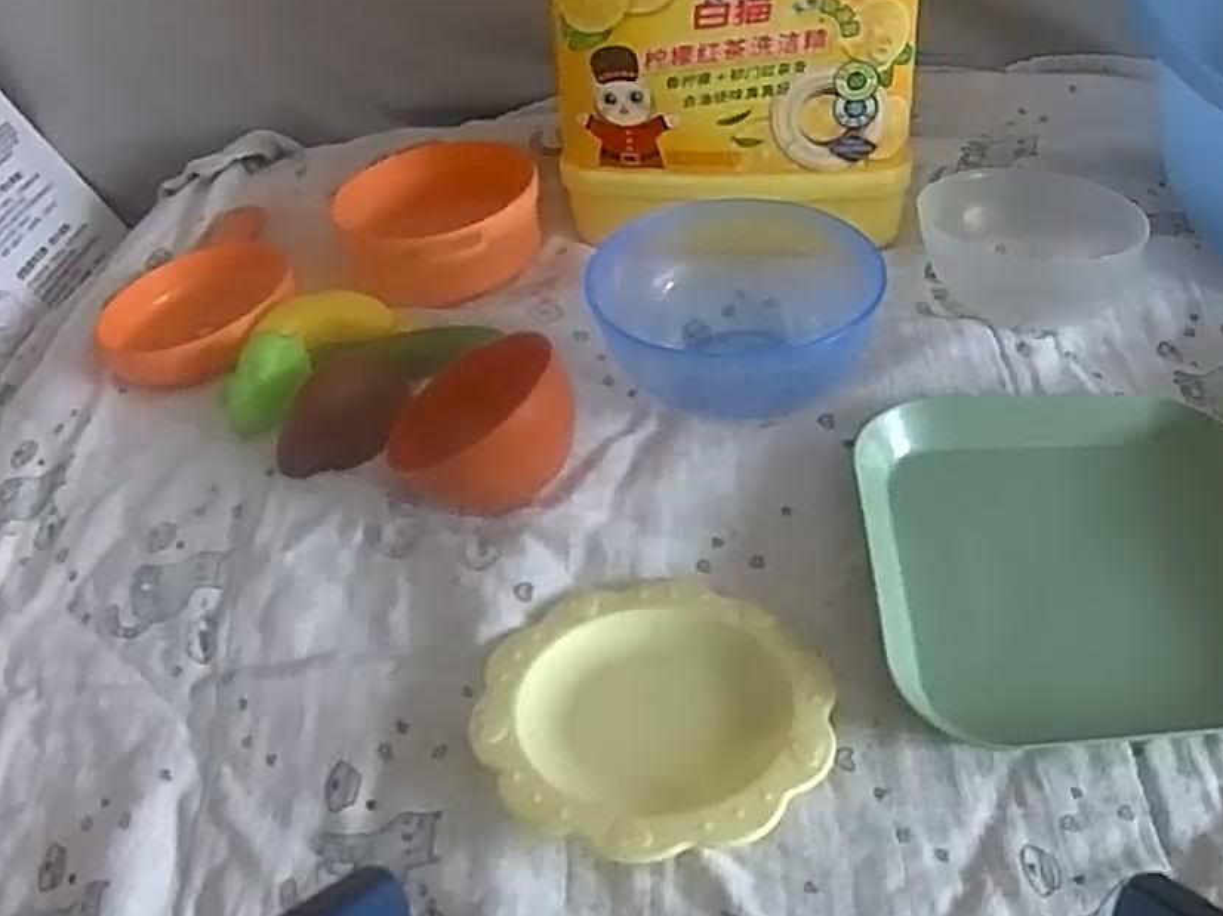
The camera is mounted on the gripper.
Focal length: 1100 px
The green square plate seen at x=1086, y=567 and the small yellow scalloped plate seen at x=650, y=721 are 145mm apart.
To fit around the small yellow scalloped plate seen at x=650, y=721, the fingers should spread 99mm.
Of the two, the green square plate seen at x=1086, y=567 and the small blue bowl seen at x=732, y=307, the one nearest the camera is the green square plate.
